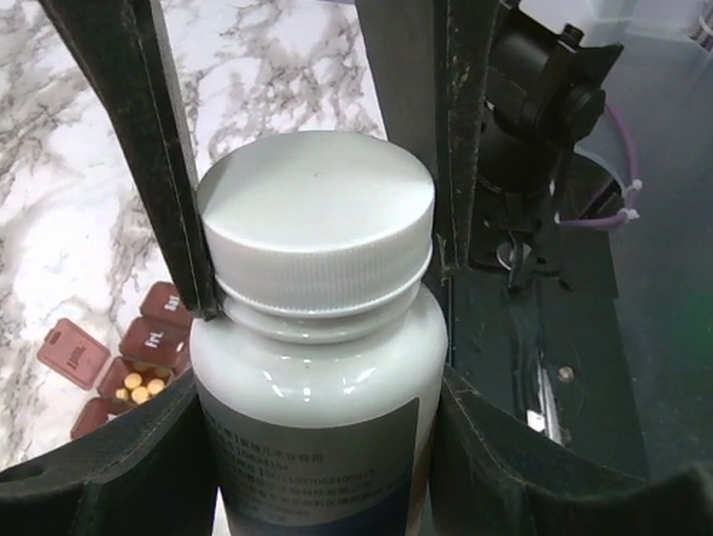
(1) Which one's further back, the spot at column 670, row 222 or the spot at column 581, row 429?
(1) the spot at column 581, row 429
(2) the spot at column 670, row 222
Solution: 2
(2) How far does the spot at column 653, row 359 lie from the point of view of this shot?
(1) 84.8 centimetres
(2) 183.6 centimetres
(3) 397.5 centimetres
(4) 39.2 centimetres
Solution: 4
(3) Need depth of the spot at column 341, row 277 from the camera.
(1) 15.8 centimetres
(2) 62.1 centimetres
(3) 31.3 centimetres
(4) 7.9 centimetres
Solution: 4
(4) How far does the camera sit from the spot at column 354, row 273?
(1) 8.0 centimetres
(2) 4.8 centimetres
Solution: 1
